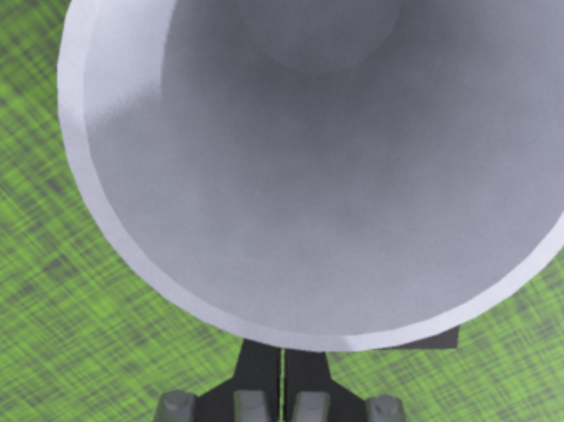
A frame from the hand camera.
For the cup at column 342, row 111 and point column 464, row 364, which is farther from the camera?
point column 464, row 364
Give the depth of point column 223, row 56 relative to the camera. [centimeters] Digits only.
14.7
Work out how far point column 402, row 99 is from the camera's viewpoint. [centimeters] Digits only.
14.5
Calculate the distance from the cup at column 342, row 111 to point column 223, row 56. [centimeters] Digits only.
3.0
